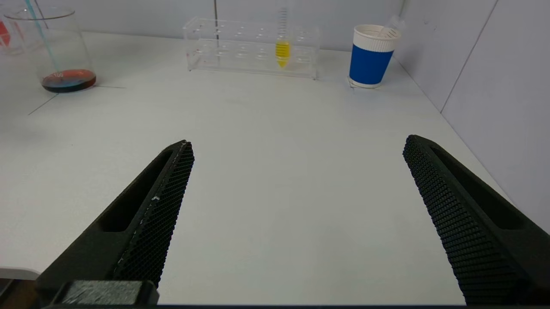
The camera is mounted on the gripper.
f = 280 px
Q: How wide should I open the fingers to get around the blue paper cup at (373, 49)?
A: 0.064 metres
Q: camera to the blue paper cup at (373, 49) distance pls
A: 0.451 metres
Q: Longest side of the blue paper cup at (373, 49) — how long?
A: 0.110 metres
